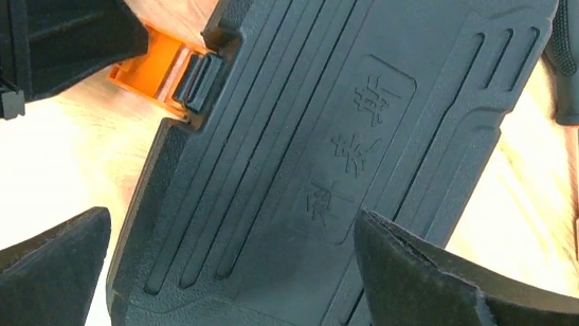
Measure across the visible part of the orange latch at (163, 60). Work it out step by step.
Physical span ≈ 3.3 cm
Opposite edges: (146, 96), (176, 36)
Apparent span = √((176 − 146)² + (96 − 36)²) = 67 px
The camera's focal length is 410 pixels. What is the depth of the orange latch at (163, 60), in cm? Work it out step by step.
Distance from the camera = focal length × physical span / apparent span = 410 × 3.3 / 67 = 20.2 cm
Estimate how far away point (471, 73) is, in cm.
17.8
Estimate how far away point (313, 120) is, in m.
0.168
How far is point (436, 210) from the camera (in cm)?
18.4
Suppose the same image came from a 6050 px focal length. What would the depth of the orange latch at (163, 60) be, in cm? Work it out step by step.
Distance from the camera = focal length × physical span / apparent span = 6050 × 3.3 / 67 = 298.0 cm
